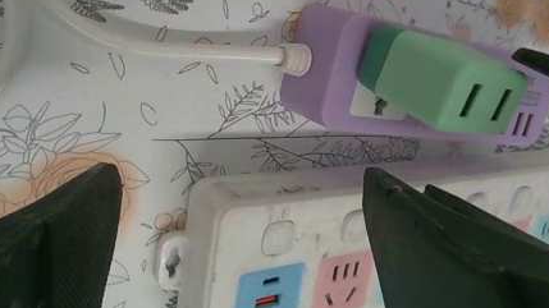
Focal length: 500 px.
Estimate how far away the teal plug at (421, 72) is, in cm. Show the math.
True span ≈ 5.8 cm
Opposite edges: (367, 47), (512, 116)
Span in the image = sqrt((512 - 367)^2 + (116 - 47)^2) = 161 px
Depth = focal length * true span / span in the image = 500 * 5.8 / 161 = 18.0 cm
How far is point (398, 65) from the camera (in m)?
0.182
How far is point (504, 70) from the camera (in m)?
0.171
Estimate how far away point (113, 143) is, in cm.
19.6
